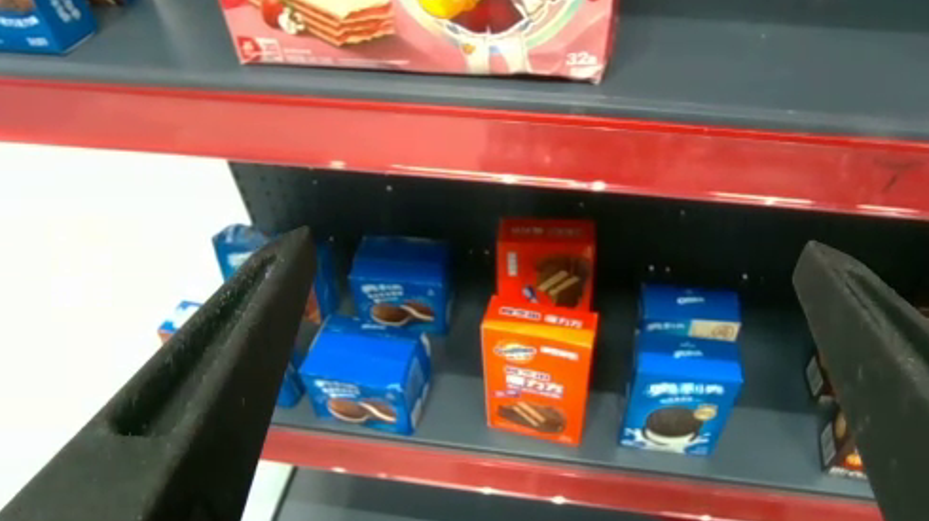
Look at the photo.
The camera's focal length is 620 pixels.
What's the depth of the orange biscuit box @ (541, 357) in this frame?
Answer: approximately 58.3 cm
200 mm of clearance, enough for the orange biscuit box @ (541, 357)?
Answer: yep
